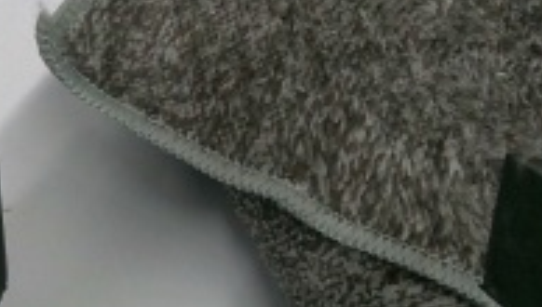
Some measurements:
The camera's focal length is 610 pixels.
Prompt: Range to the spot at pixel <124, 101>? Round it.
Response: 14cm

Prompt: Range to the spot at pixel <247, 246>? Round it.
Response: 17cm

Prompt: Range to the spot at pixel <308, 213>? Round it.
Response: 13cm

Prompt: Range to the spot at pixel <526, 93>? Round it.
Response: 16cm

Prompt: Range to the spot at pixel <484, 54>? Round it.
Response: 17cm

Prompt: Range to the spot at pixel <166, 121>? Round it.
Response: 14cm

